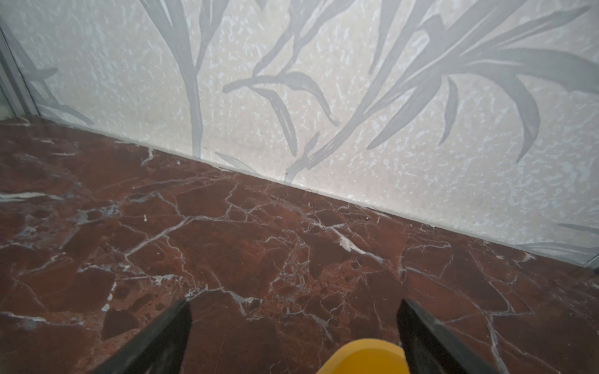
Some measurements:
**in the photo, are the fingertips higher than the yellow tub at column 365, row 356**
yes

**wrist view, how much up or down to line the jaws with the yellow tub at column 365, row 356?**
3.1 in down

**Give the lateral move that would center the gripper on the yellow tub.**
2.1 in to the right

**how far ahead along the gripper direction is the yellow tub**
0.8 in

